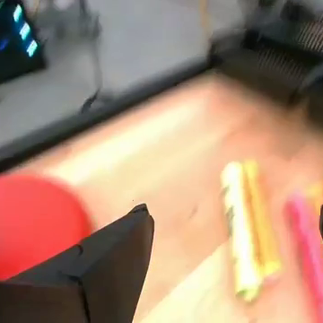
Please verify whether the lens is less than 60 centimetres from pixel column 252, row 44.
yes
